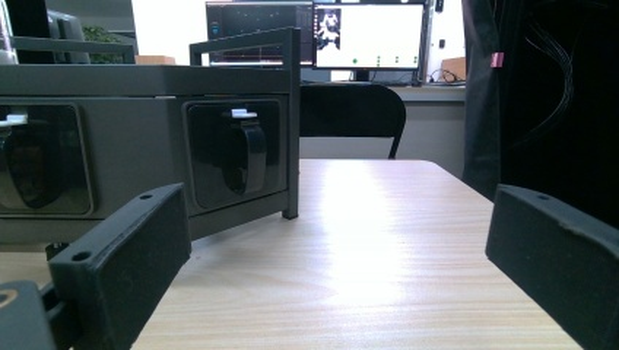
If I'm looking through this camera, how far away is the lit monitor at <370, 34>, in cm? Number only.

176.3

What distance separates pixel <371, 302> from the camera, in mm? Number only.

136

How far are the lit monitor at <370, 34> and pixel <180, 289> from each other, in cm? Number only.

186.6

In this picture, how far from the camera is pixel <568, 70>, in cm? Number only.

110.5

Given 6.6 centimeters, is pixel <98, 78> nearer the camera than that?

No.

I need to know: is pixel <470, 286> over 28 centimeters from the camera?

No.

